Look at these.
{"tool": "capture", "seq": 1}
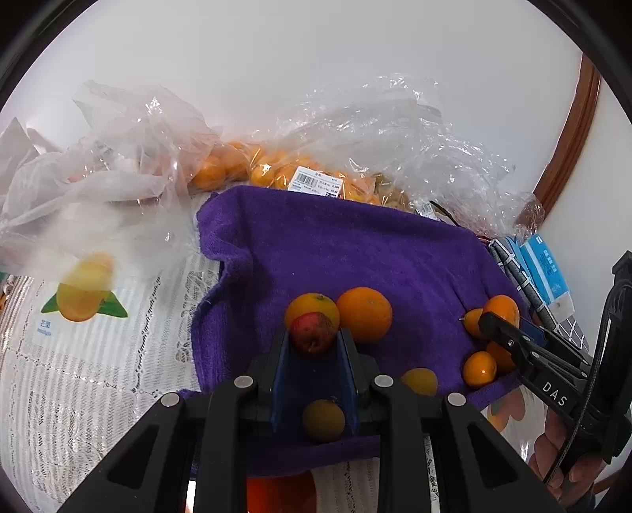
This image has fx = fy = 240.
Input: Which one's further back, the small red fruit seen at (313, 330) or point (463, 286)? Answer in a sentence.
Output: Point (463, 286) sits farther back.
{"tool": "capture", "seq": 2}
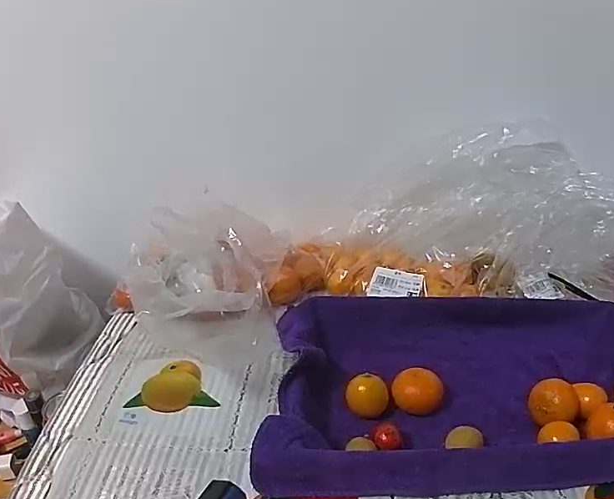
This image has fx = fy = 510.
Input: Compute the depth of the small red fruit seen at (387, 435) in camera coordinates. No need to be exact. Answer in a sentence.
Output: The small red fruit seen at (387, 435) sits about 35 cm away.
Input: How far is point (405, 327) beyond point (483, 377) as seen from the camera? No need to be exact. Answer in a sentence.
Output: Point (405, 327) is 7 cm farther back.
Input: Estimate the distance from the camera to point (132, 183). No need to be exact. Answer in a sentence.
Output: Its depth is about 65 cm.
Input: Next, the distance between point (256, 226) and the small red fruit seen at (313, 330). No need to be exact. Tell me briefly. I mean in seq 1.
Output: Just about 12 cm.
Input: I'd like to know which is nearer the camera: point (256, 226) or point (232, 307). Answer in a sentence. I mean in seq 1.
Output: It's point (232, 307).
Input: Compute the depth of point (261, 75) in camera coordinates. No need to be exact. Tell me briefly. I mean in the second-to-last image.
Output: Depth: 24 cm.
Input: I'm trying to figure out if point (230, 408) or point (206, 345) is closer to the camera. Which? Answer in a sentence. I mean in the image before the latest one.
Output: I'd say point (230, 408).
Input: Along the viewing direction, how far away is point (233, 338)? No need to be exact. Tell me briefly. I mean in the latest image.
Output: Roughly 51 cm.
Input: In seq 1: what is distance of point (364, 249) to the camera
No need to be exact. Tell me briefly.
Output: Roughly 24 cm.
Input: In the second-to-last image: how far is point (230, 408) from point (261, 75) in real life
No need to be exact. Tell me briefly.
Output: Best guess: 36 cm.
